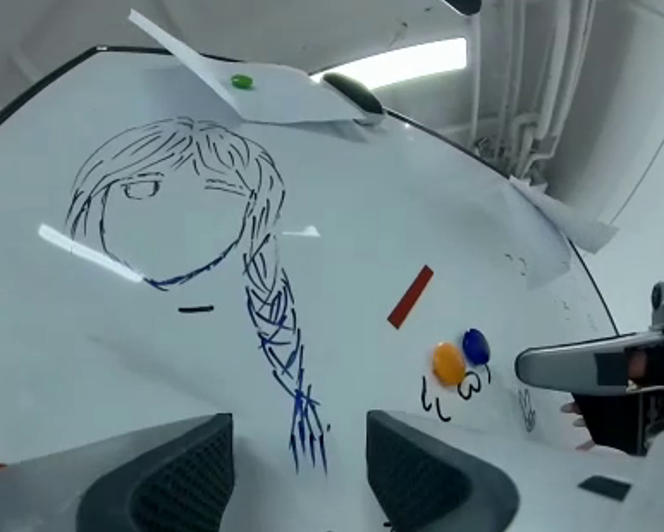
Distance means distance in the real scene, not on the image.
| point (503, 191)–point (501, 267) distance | 0.324 m |
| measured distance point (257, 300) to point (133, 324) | 0.065 m |
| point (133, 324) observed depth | 0.100 m |
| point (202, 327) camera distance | 0.115 m |
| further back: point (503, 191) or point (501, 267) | point (503, 191) |
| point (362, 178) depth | 0.266 m |
